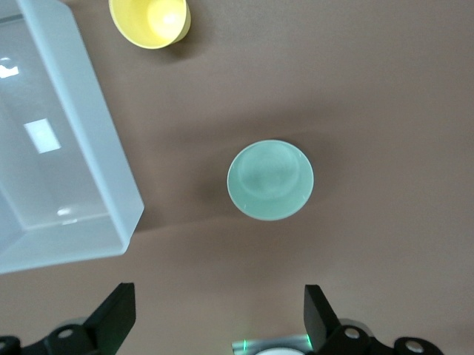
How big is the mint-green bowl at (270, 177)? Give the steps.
Actual size ~ 12.3 cm
Edge pixels: (227, 180), (313, 180)
Size in pixels = 313 - 227 = 86 px
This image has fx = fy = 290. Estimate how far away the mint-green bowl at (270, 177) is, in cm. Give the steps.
Distance = focal length * actual size / size in pixels = 290 * 12.3 / 86 = 41.5 cm
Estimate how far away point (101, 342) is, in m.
0.114
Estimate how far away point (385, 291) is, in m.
0.522
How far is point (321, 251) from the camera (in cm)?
49.0
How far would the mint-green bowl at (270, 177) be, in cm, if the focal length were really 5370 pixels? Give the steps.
Distance = focal length * actual size / size in pixels = 5370 * 12.3 / 86 = 768.0 cm
